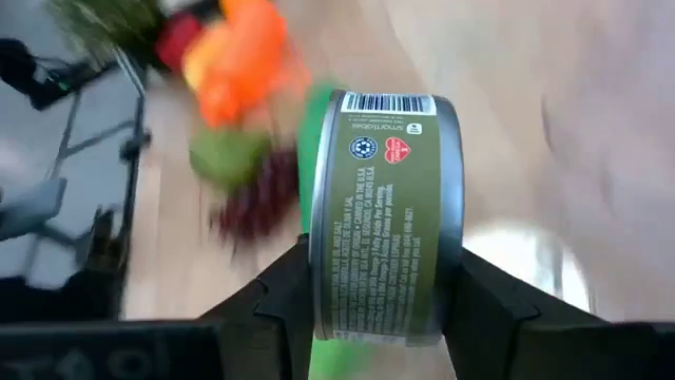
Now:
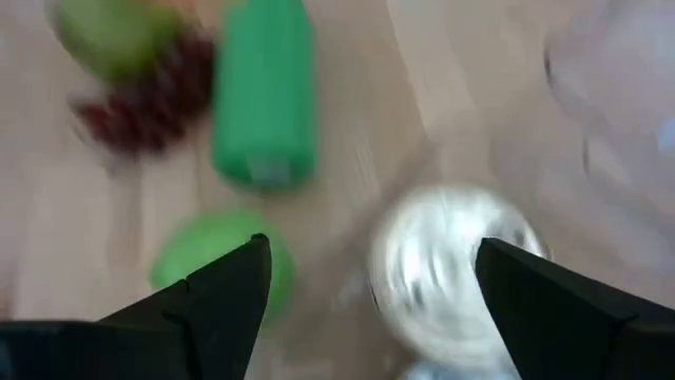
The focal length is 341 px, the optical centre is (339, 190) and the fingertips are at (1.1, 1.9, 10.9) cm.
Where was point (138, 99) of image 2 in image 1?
[248, 202]
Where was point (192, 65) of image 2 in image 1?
[279, 172]
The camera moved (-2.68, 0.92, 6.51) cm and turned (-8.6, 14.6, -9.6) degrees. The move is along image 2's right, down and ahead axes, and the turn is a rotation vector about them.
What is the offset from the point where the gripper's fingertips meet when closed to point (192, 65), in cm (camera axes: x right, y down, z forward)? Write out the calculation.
In image 1: (279, 172)
Lens distortion: small
With the camera's turn undone = (279, 172) rotated by (8.6, -14.6, 9.6) degrees = (190, 97)
Parallax in y = 97 − 65 = 32 px
Pixels from centre = 97 − 190 = -93 px
Depth = (focal length × move down − pixels from centre × move ahead) ÷ parallax = (341 × 0.92 − (-93) × 6.51) ÷ 32 = (313.72 − (-605.43)) ÷ 32 = 919.15 ÷ 32 = 28.7 cm
Right of the camera ≈ -12.5 cm
Down from the camera ≈ -10.6 cm
Offset = (right, down, depth) − fingertips = (-12.5, -10.6, 28.7) − (1.1, 1.9, 10.9) = (-13.6, -12.5, 17.8) cm
If I closed now, would that point be between the fingertips? no
